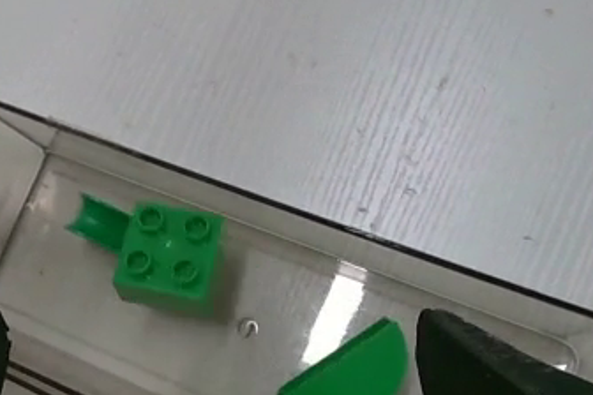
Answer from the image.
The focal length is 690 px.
Prompt: Going by the photo, to move the green lego near 346,388 to where the green brick near 166,270 is, would you go right or left?
Response: left

Prompt: Would the green brick near 166,270 be narrow enough for fingers opened to 6.5 cm?
Response: yes

Prompt: Answer up or down. In the frame, which way is the green lego near 346,388 from the green brick near 166,270?
Response: down

